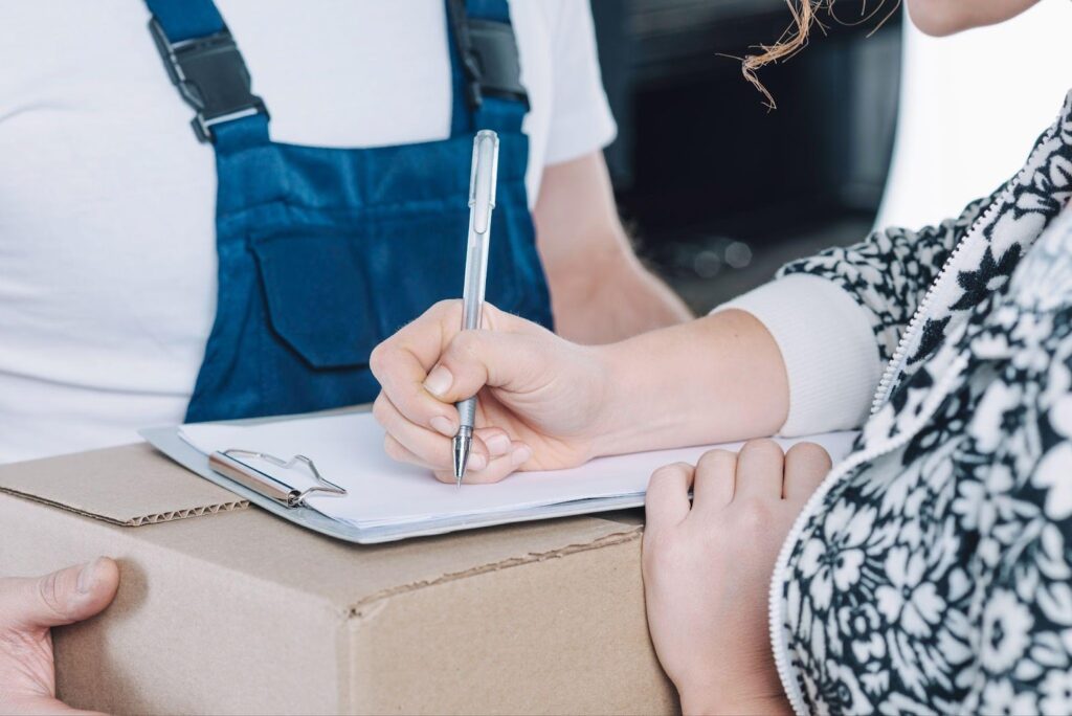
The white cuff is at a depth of 866 mm.
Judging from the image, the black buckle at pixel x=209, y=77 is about 62 mm long.
